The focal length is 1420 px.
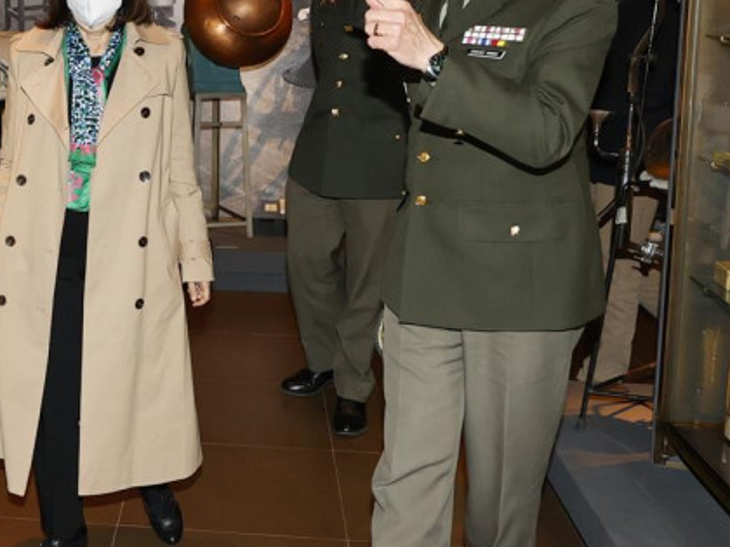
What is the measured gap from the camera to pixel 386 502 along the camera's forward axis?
2900mm

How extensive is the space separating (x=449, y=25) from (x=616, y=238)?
2175mm

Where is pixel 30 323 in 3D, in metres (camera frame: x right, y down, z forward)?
(-0.80, 0.12, 3.41)

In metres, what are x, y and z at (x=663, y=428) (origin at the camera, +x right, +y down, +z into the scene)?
(0.90, 0.47, 4.27)

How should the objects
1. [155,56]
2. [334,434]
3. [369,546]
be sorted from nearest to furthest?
[155,56] < [369,546] < [334,434]

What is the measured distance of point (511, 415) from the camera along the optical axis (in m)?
2.92

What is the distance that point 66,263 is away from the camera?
11.2 feet

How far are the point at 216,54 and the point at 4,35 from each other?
3.78 ft

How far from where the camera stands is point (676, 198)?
4180 mm

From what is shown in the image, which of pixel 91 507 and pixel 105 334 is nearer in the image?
pixel 105 334

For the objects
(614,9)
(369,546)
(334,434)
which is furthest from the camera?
(334,434)

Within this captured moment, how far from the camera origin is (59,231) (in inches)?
132

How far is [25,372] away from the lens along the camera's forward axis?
343 centimetres

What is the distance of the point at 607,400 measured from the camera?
197 inches

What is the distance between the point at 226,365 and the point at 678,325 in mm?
2180

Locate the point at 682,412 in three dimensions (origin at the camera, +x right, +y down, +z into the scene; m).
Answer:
(0.96, 0.42, 4.29)

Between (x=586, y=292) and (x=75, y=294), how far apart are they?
1.28 meters

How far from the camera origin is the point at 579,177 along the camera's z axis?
2.90 metres

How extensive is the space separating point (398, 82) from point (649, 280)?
187 centimetres

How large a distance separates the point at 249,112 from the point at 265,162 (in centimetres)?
31

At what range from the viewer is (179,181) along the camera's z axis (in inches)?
139

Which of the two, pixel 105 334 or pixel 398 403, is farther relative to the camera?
pixel 105 334

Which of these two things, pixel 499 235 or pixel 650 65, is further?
pixel 650 65
